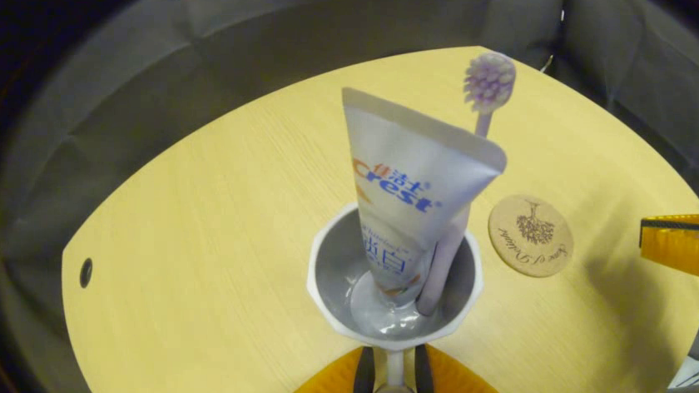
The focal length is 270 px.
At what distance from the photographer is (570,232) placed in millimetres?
199

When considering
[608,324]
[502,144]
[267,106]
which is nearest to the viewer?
[608,324]

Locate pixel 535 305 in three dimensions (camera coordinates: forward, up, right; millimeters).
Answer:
(163, -98, 153)

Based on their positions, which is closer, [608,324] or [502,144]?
[608,324]

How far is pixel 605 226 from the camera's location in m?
0.196

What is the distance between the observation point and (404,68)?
0.435 meters

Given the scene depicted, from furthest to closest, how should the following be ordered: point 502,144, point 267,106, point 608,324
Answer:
point 267,106 > point 502,144 > point 608,324

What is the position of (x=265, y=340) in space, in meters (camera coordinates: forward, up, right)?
(0.181, -0.127, -0.074)

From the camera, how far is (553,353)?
0.431 ft

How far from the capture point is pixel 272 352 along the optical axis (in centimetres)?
17.3

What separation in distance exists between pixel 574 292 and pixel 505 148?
0.205m

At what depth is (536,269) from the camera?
0.181m

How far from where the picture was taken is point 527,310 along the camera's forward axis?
0.531 feet

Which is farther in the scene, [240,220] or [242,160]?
[242,160]

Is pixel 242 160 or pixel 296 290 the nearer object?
pixel 296 290

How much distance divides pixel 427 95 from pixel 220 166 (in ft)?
1.020

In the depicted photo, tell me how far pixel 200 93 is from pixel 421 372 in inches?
21.00

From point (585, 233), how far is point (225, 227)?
0.383m

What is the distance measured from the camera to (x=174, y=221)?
0.281 meters

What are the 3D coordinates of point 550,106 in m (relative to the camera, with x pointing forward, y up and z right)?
(0.343, 0.200, 0.332)

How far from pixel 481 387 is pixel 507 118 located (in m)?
0.375

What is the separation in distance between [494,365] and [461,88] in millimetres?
427

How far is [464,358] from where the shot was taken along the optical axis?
0.148 meters
